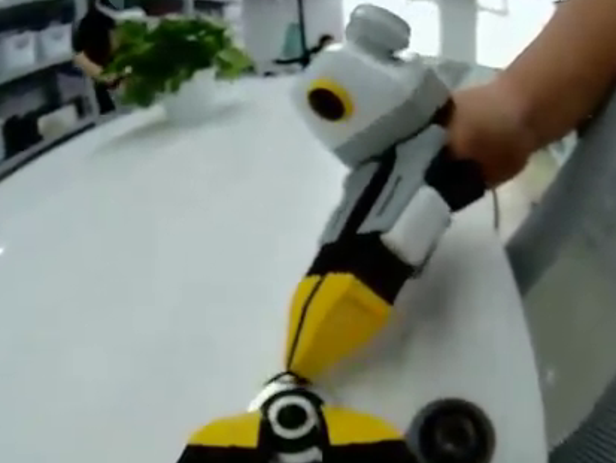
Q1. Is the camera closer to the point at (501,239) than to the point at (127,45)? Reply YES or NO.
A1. YES

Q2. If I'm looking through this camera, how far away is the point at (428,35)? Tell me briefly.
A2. Maybe 359.6 cm.

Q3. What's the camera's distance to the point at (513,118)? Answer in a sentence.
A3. Its depth is about 15.6 cm.

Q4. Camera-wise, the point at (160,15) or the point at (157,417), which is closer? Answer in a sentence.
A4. The point at (157,417) is nearer the lens.

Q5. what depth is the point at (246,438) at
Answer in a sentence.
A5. Its depth is about 8.1 cm.

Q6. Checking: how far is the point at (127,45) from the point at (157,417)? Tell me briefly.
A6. Looks like 78.2 cm.

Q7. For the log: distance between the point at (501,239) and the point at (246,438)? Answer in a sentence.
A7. That's roughly 27.6 cm.

